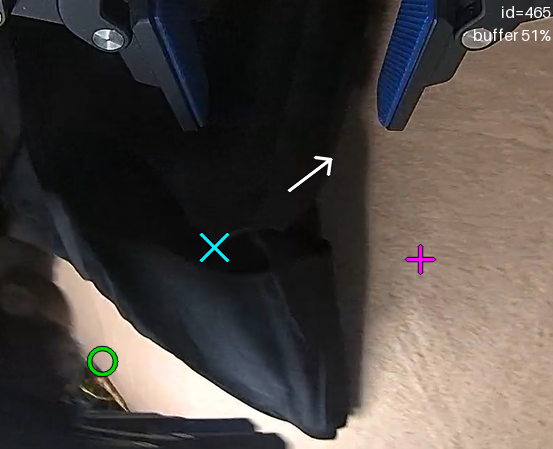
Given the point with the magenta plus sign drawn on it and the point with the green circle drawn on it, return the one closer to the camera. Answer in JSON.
{"result": "point with the magenta plus sign drawn on it"}

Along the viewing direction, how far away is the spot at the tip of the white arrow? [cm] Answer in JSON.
{"result_cm": 13.2}

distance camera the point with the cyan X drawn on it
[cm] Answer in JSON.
{"result_cm": 15.1}

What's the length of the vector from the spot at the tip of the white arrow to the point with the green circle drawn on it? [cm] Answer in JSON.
{"result_cm": 41.2}

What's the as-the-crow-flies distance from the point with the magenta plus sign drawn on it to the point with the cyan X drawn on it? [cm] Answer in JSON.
{"result_cm": 7.1}

